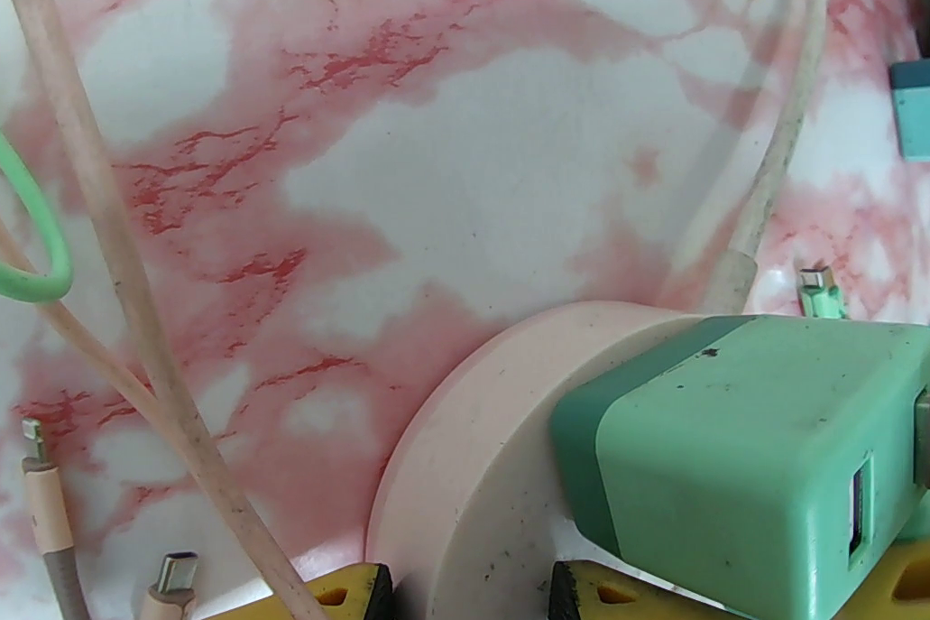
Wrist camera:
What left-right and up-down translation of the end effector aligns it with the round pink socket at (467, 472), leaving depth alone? Right: 0.5 cm / up: 1.9 cm.
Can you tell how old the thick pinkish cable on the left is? No, I can't tell its age.
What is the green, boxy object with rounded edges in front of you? It looks like a charger adapter with a USB port.
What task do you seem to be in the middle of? Plugging in or unplugging a charger
